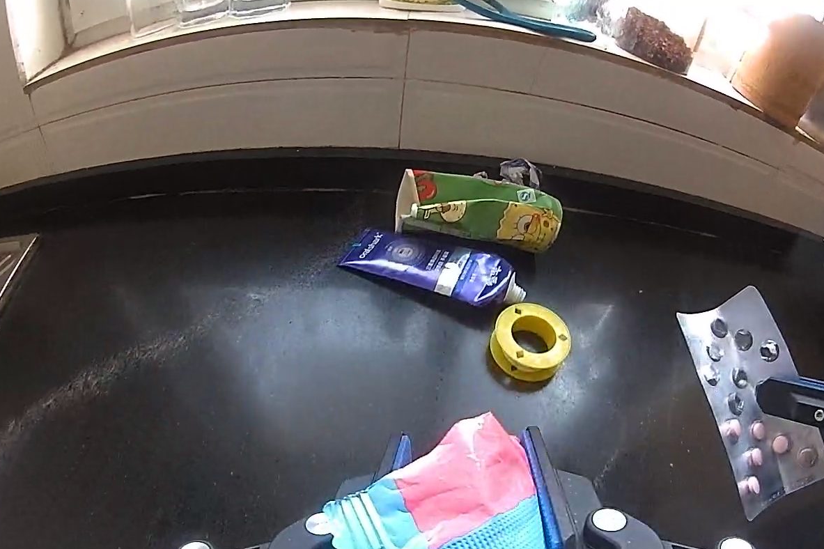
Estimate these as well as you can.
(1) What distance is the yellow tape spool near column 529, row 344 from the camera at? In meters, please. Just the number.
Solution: 0.315
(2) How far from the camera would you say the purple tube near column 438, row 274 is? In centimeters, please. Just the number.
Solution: 32.3
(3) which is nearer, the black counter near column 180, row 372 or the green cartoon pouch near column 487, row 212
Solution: black counter
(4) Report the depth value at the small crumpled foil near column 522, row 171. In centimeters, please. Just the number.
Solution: 37.3
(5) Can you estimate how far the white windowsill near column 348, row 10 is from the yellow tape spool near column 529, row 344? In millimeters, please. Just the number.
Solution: 325
